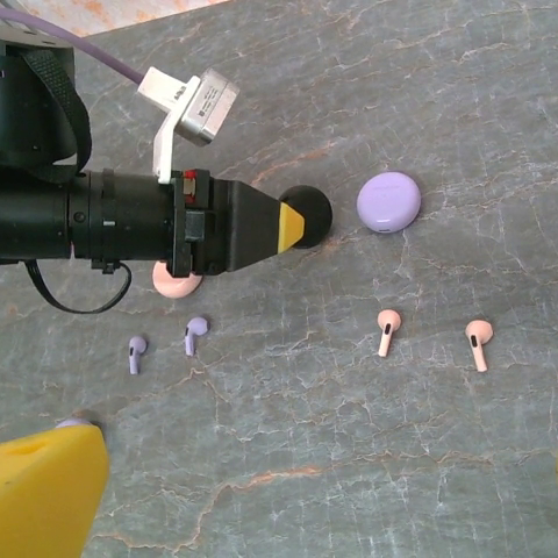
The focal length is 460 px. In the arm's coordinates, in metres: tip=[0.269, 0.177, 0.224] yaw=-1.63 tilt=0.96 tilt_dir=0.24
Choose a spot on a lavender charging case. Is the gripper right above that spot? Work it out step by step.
Lavender charging case: pixel (388, 202)
Spot straight below the gripper: (470, 476)
Error right in the image ≈ -0.032 m
Error up in the image ≈ 0.188 m
Image right, in the arm's axes = (cos(yaw), sin(yaw)) = (cos(-1.63), sin(-1.63)) = (-0.059, -0.998)
Image up, in the arm's axes = (-sin(yaw), cos(yaw)) = (0.998, -0.059)
Move = error right * image right + error up * image up = -0.032 * (-0.059, -0.998) + 0.188 * (0.998, -0.059) = (0.190, 0.021) m
Target = tip + move = (0.269, 0.177) + (0.190, 0.021) = (0.459, 0.198) m
Distance to move = sqrt(0.190^2 + 0.021^2) = 0.191 m
Lined up (within 0.02 m)? 0.191 >= 0.02, so no
